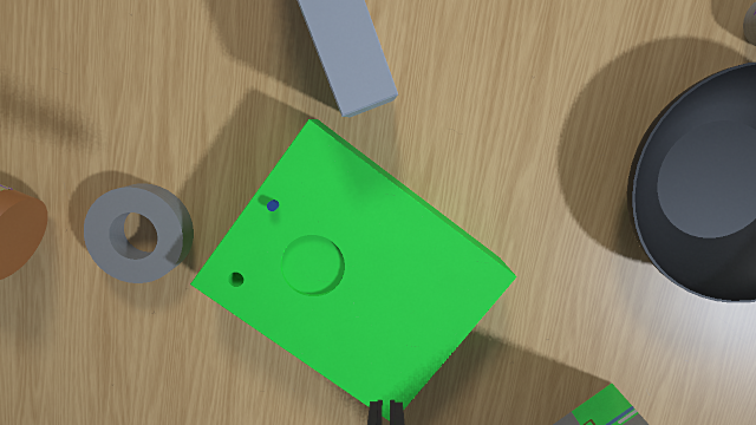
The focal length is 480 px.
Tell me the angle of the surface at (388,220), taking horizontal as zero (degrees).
0
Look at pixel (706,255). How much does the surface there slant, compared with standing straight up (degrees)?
61
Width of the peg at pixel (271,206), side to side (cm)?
0.6
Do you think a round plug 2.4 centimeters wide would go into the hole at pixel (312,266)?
yes
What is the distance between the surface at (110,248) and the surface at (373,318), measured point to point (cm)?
18.1
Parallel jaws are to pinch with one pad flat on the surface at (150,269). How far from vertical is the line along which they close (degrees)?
0
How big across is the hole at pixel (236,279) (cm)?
1.0
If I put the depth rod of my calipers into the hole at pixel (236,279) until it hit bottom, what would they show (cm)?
1.4
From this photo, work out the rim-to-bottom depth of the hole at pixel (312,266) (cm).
0.3
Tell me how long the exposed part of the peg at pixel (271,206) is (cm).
0.6
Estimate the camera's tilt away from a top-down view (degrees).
11
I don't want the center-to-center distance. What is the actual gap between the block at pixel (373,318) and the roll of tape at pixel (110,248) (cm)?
1.8
